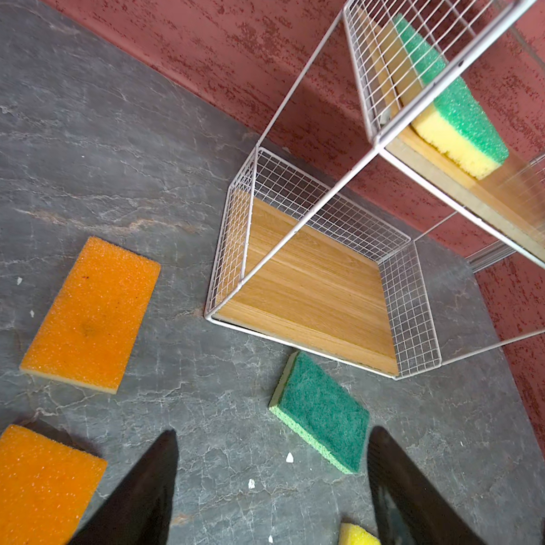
1. Must the jaws be moved left so they line up with the orange sponge located at x=81, y=347? (yes/no)
yes
2. Does aligning the hand with the green sponge located at x=310, y=402 involve moving right? (yes/no)
yes
3. How much does the wrist need to advance for the fingertips to be even with the green sponge located at x=310, y=402, in centimetres?
17.6
4. Would a 5.3 cm advance of the TCP along its approach vector fall short of the orange sponge located at x=81, y=347? (yes/no)
yes
